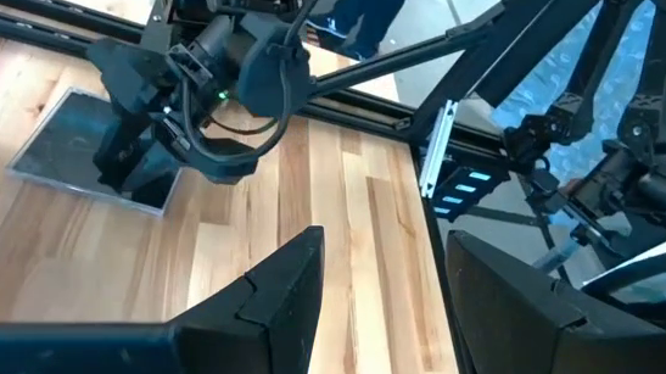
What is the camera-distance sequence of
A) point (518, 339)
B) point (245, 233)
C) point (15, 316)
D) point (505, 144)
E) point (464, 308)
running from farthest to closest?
1. point (505, 144)
2. point (245, 233)
3. point (15, 316)
4. point (464, 308)
5. point (518, 339)

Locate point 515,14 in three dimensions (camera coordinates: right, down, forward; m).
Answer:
(0.229, -0.217, 0.474)

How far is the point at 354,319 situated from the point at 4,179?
38.2cm

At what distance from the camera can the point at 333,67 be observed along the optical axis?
717 millimetres

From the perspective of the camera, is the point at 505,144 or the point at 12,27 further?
the point at 505,144

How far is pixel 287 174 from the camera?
53.6 centimetres

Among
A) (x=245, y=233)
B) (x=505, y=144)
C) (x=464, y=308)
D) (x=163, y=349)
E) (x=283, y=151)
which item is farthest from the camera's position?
(x=505, y=144)

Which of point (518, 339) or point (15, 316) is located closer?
point (518, 339)

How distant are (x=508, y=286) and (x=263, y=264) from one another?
4.8 cm

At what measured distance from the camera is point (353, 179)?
0.580m

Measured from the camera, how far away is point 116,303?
0.375 meters

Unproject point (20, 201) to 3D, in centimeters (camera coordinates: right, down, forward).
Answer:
(-29.7, 1.4, 39.2)

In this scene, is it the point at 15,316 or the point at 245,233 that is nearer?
the point at 15,316

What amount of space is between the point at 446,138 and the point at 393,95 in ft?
0.453

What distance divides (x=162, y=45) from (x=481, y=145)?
1.849 ft

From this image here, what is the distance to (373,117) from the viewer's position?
0.658 m

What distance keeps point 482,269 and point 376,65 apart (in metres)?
0.501

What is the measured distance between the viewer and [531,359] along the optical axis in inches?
2.52

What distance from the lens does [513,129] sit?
0.757 meters

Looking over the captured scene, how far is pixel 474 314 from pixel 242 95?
268mm

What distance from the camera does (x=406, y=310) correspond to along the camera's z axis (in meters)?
0.490

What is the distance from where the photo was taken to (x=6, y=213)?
0.382 metres

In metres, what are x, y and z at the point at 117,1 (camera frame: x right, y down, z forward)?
(-0.311, -0.269, 0.583)
